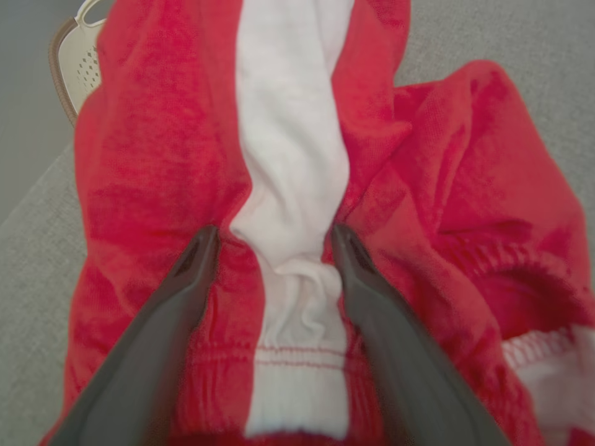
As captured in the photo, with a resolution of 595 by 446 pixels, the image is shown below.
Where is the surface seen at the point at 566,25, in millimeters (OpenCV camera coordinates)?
(129, -95, 140)

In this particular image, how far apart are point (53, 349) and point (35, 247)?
44 millimetres

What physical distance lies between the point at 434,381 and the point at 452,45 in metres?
0.139

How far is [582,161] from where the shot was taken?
0.355 ft

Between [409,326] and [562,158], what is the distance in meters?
0.094

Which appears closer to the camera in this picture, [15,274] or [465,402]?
[465,402]

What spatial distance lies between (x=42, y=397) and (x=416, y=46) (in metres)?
0.199

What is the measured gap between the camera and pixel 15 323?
0.105m

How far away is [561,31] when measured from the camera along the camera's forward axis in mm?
138

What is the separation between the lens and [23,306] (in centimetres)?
10.7

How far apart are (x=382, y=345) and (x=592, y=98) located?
138 mm

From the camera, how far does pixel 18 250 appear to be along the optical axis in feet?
0.381

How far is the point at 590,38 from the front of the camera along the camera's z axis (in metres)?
0.136

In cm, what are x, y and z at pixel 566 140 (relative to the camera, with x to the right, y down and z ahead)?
(10.0, -3.1, 11.2)

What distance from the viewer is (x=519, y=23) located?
0.457 feet

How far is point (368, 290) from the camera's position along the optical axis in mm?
77

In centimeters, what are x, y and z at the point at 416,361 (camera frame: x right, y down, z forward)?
(2.4, 2.8, 6.3)

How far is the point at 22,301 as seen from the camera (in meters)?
0.108

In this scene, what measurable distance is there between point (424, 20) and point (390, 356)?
152 millimetres

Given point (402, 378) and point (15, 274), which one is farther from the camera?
point (15, 274)
